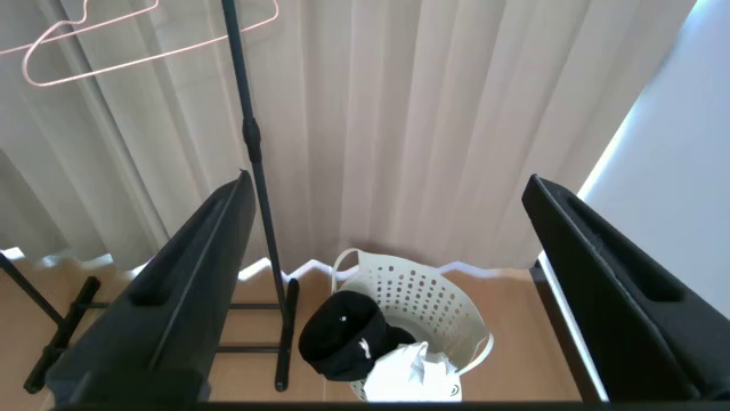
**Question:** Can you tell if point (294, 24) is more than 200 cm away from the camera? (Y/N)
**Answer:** N

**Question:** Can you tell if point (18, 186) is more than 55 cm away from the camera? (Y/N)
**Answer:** Y

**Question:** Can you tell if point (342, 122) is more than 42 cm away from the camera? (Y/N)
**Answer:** Y

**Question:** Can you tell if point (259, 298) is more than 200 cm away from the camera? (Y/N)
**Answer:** N

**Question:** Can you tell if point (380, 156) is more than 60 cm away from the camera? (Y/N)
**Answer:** Y

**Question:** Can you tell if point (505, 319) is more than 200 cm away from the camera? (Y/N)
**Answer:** N

